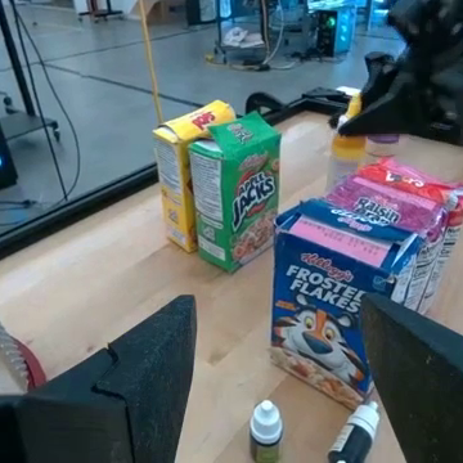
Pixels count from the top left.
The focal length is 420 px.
The gap from the gripper tips to the small bottle at column 266, row 422 is around 5.6 inches.
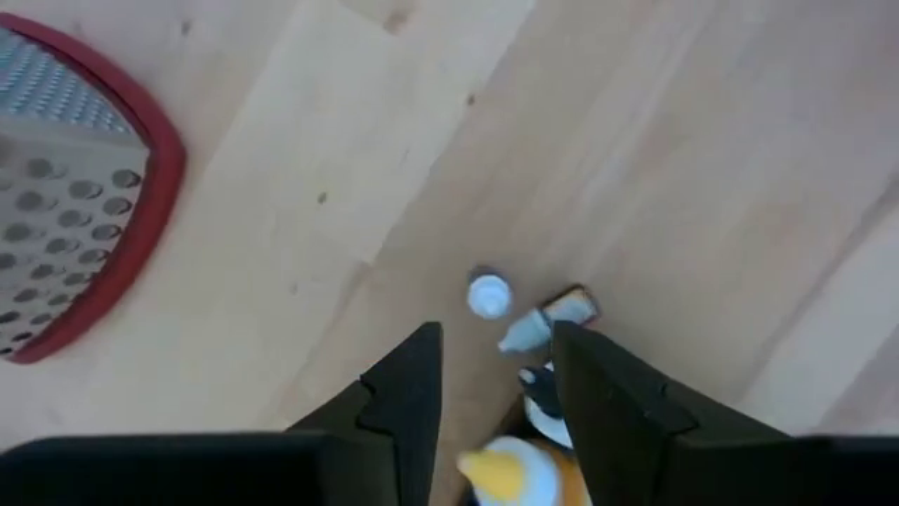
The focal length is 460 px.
The gap from the gripper tips to the small bottle at column 572, row 307 is around 4.3 inches.
